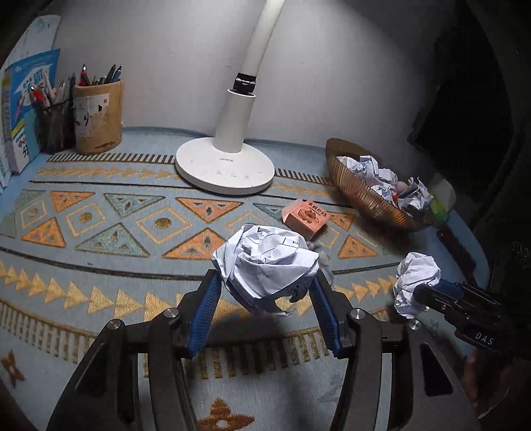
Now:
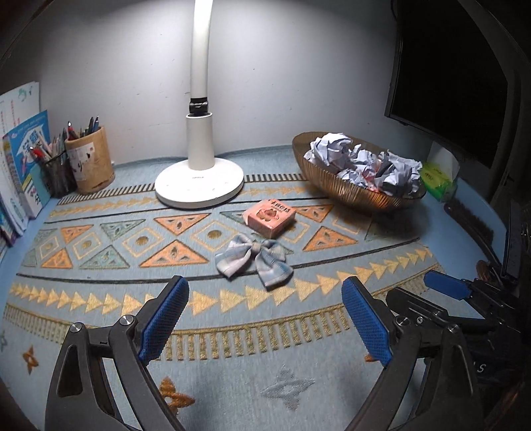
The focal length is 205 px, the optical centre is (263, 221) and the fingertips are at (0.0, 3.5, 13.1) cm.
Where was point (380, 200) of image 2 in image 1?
[402, 220]
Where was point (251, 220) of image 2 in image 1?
[291, 219]
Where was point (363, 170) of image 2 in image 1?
[387, 188]
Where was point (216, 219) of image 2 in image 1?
[250, 210]
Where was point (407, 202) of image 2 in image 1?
[423, 225]
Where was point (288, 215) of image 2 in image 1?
[326, 219]
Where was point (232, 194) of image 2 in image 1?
[265, 186]
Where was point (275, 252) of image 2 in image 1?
[321, 256]
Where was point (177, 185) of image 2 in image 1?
[205, 163]
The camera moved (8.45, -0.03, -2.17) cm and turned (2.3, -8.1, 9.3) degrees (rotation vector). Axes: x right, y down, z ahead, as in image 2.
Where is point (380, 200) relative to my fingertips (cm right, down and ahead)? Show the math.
Match in image 1: (402, 220)
Lens distortion: too large to triangulate
Depth by eye ~ 24.6 cm
Right of the camera ~ 16.0 cm
Down from the camera ~ -2.8 cm
From the fingertips = (right, down, depth) - fingertips = (16.0, -2.8, 24.6) - (0.0, 3.5, 13.1) = (16.0, -6.3, 11.5) cm
Between the fingers? no
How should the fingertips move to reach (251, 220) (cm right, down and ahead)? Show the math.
Match in image 1: (291, 219)
Lens distortion: small
Without the rotation = (291, 219) rotated by (-2.3, 8.1, -9.3) degrees = (321, 220)
Disparity in x = 321 - 251 = 70 px
Pixels from centre = 321 - 263 = 58 px
Depth = (focal length * move right - pixels from centre * move ahead) / disparity = (205 * 8.45 - 58 * (-2.17)) / 70 = (1732.25 - (-125.86)) / 70 = 1858.11 / 70 = 26.5 cm
Right of the camera = (x - centre x) * depth / focal length = (251 - 263) * 26.5 / 205 = -1.6 cm
Down from the camera = (y - centre y) * depth / focal length = (220 - 221) * 26.5 / 205 = -0.1 cm
From the fingertips = (right, down, depth) - fingertips = (-1.6, -0.1, 26.5) - (0.0, 3.5, 13.1) = (-1.6, -3.6, 13.4) cm
Between the fingers? no
